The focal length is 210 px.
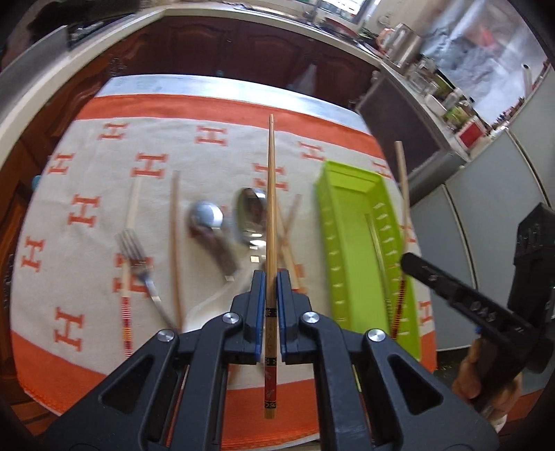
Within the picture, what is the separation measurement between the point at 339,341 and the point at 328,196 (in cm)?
22.4

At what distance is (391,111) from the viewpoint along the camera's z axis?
2.553ft

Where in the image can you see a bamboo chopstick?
(271, 194)

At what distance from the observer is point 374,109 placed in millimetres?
882

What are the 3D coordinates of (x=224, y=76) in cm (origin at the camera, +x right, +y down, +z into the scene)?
(-22.7, -69.1, 85.4)

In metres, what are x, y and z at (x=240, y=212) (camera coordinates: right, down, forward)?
(-0.034, -0.007, 0.235)

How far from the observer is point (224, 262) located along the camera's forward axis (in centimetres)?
22.8

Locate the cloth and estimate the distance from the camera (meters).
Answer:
(215, 167), 0.283 meters

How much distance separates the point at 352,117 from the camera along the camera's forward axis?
49.6 centimetres

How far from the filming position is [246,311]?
8.6 cm

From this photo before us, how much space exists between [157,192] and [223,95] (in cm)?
25.9

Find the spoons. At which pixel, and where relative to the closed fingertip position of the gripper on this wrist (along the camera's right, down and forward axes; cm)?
(250, 215), offset (-2.4, -3.8, 10.7)

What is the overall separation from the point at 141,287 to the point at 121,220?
8.5 centimetres

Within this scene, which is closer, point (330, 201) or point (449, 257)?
point (330, 201)

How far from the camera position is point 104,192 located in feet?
0.704

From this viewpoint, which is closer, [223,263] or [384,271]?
[223,263]

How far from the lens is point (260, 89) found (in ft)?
1.392

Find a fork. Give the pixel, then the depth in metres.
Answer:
(134,250), 0.200 metres

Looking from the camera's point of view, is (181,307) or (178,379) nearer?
(178,379)

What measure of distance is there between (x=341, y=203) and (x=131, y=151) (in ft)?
1.081

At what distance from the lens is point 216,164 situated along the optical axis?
28.6 cm
